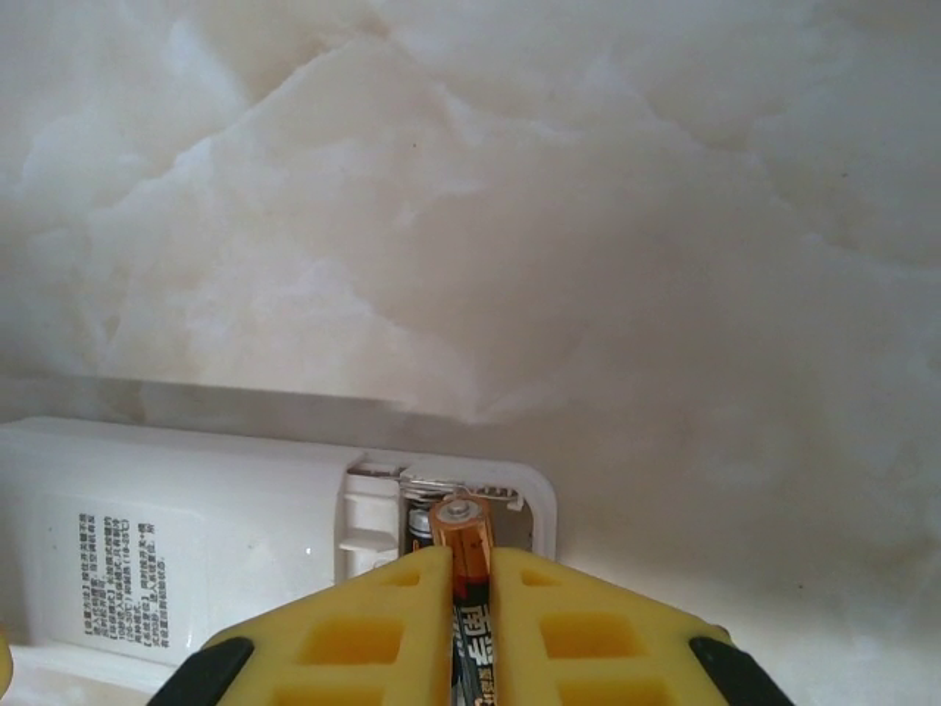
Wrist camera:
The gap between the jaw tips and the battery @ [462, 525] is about 1.0 cm.
